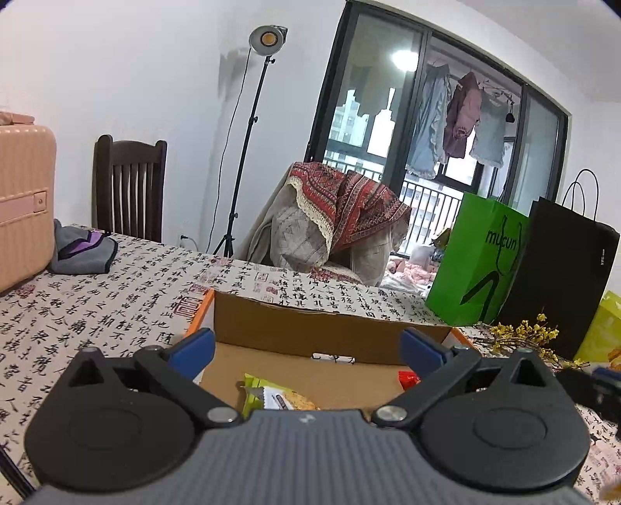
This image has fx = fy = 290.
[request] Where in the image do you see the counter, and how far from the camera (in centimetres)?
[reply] (117, 307), 33.7 cm
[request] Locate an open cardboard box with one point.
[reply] (322, 326)
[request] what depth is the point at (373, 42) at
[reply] ~164.6 cm.
